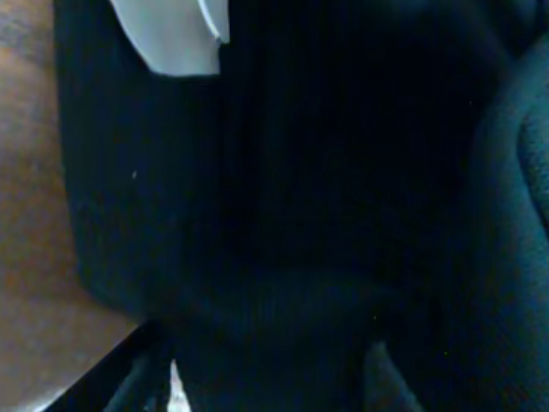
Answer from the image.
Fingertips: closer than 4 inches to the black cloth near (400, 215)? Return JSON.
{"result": true}

